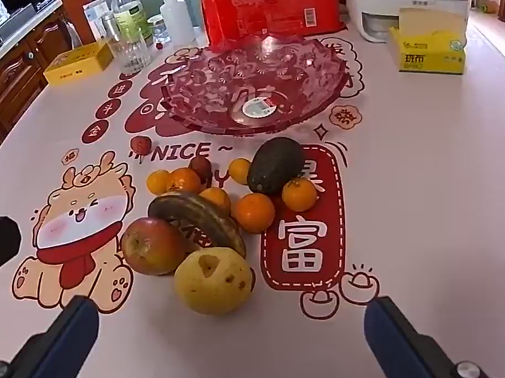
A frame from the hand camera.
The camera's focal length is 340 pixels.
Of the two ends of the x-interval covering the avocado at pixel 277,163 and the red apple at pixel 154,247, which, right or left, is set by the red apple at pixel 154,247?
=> left
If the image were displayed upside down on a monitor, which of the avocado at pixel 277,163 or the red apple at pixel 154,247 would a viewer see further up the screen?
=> the red apple
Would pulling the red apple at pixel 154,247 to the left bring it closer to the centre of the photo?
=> no
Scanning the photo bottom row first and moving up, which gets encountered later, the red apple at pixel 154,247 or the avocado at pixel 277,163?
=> the avocado
